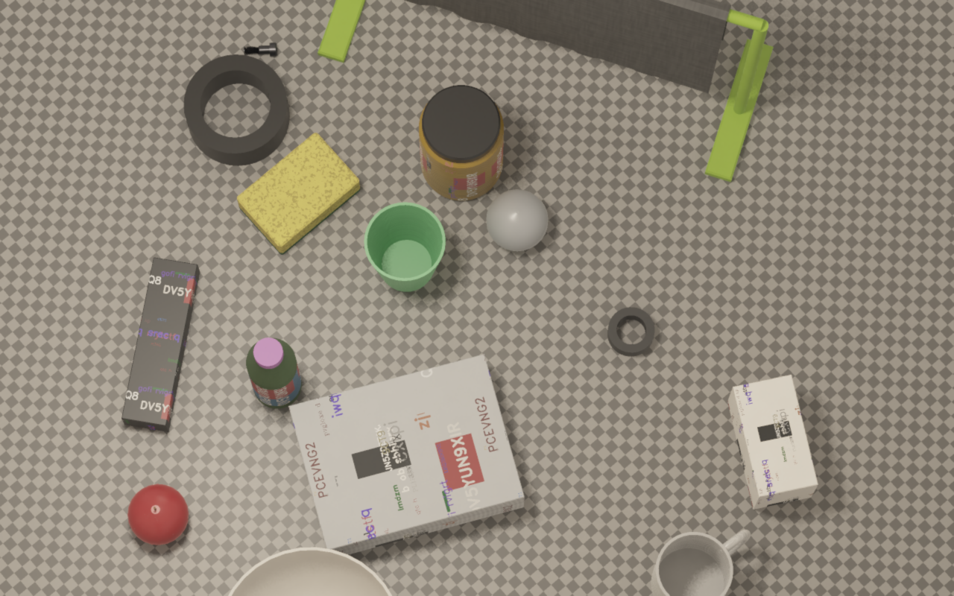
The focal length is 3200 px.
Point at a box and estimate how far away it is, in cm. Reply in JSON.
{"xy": [407, 456], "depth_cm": 334.9}
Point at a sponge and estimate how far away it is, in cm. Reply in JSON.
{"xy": [298, 193], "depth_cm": 344.3}
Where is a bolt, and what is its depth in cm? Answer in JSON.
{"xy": [262, 50], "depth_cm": 350.8}
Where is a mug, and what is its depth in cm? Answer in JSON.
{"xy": [695, 565], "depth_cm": 338.0}
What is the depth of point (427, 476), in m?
3.344
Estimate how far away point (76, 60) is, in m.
3.518
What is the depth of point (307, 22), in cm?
352.8
